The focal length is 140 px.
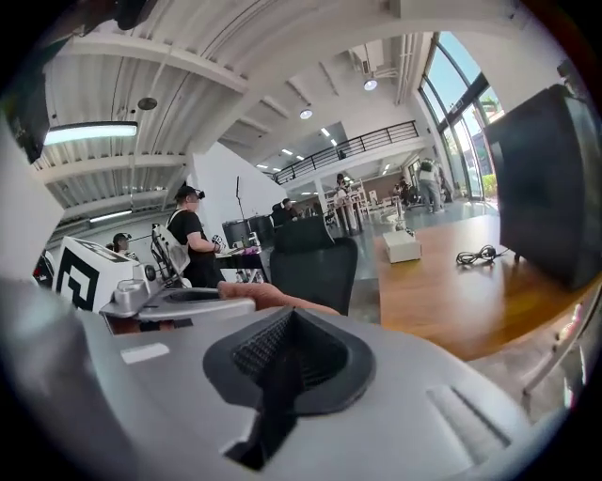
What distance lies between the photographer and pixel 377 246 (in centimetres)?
86.9

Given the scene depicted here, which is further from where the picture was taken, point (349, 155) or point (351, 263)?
point (349, 155)

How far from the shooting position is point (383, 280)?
0.49 meters

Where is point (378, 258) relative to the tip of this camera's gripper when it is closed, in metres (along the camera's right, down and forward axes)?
(0.436, 0.068, 0.586)

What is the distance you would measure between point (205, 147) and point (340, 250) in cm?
287.6

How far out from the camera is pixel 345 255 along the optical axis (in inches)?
25.05

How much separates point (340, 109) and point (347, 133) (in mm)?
1192

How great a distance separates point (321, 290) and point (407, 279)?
38.0 centimetres

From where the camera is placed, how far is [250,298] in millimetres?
138

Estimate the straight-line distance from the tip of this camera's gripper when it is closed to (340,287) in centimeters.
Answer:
56.7

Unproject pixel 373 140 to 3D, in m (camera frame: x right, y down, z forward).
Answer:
(3.241, -4.106, 4.966)

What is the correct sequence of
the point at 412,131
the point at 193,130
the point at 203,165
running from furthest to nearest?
the point at 412,131 > the point at 203,165 > the point at 193,130

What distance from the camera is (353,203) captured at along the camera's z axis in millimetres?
3406

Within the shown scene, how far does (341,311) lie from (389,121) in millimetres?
7324

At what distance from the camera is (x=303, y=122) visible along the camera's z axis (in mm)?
5596

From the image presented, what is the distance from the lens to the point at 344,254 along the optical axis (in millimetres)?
641

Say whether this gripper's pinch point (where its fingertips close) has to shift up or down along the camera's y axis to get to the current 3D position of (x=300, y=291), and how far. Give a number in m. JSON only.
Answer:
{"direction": "down", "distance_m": 0.240}

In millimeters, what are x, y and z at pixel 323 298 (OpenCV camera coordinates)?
(119, 296, 637)

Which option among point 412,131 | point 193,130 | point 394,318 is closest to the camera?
point 394,318

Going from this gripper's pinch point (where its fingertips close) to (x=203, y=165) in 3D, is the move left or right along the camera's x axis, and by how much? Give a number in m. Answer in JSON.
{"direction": "left", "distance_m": 1.823}

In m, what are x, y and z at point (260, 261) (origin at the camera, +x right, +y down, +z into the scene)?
(-0.351, 0.235, 1.274)

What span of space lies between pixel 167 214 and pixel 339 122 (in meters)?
8.20

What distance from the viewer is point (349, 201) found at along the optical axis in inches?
136.81

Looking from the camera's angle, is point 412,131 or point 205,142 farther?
point 412,131

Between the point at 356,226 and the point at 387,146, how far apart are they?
431.8 centimetres

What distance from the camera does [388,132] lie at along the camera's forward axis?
456.6 centimetres

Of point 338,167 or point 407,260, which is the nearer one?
point 407,260
